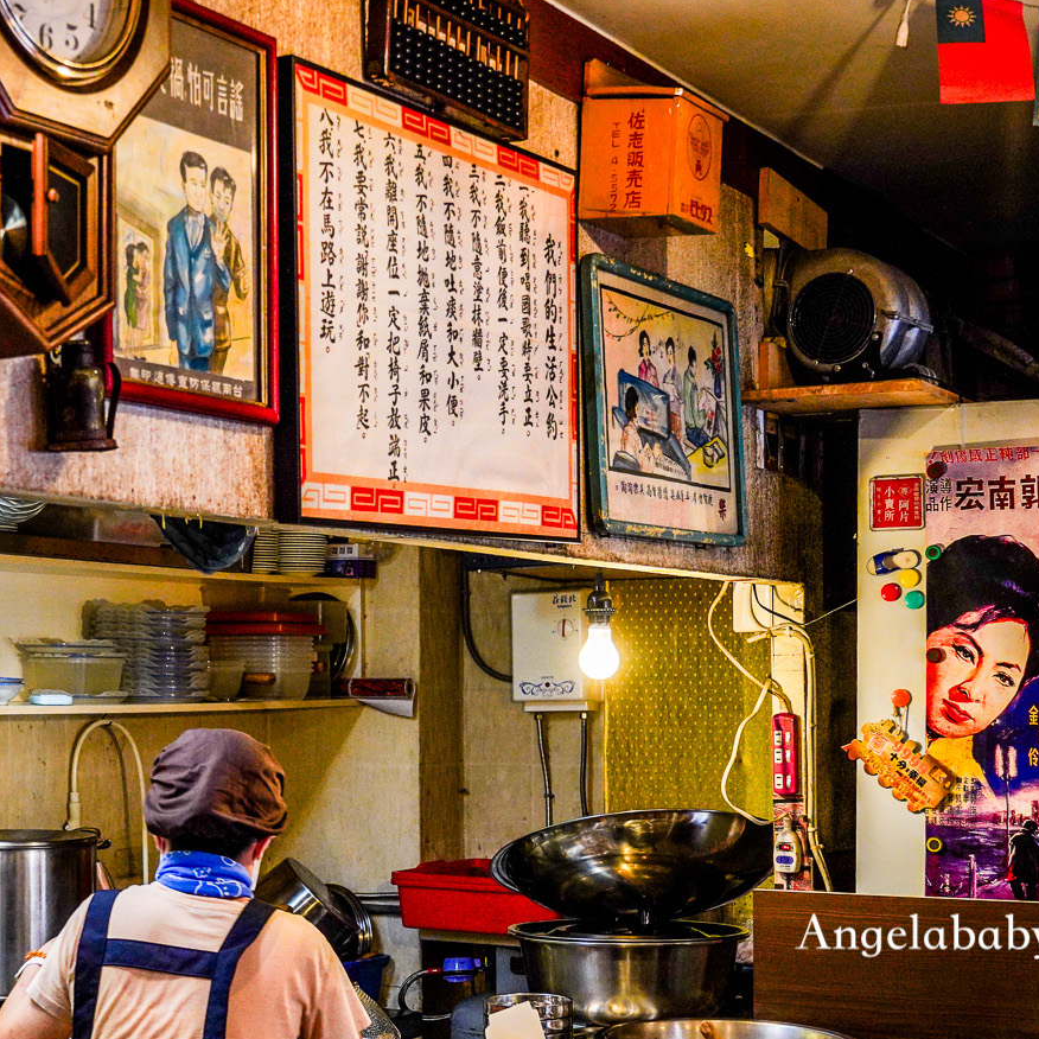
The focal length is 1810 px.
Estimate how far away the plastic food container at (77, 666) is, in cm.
574.6
